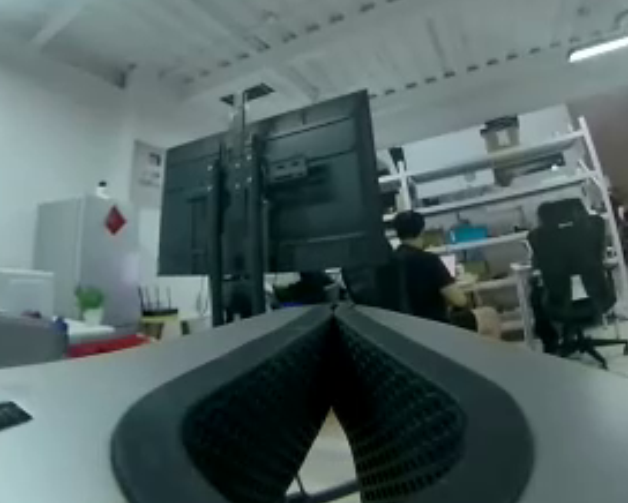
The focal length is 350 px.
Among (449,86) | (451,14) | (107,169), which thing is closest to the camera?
(451,14)

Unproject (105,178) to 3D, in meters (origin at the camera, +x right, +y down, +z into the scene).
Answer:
(-1.924, -0.562, 2.963)

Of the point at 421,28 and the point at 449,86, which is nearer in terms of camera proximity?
the point at 421,28

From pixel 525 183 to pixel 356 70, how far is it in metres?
2.439

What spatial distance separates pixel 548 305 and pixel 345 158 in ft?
6.715

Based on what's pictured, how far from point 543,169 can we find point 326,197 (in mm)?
3626

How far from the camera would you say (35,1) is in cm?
193.5

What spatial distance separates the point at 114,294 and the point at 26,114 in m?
1.637

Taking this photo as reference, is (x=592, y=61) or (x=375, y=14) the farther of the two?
(x=592, y=61)

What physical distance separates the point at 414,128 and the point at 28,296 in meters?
4.246

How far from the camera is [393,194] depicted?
426.1cm

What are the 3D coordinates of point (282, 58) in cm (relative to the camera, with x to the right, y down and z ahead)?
(-31.8, -176.5, 292.1)

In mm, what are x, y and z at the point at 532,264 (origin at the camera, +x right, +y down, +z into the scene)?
(1797, 197, 2716)

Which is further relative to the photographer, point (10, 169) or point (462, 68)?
point (462, 68)

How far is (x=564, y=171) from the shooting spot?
3624 mm

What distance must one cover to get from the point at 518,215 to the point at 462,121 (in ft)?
5.743

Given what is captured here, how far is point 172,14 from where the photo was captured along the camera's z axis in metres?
2.371

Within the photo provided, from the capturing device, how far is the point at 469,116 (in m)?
3.945

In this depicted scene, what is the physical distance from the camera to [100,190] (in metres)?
2.456

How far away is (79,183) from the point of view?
2.762 m

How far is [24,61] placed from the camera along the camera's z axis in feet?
7.288

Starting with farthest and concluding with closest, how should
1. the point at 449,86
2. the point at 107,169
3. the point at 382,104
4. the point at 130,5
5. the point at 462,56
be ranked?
the point at 382,104
the point at 449,86
the point at 462,56
the point at 107,169
the point at 130,5

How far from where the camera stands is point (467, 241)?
355.8cm
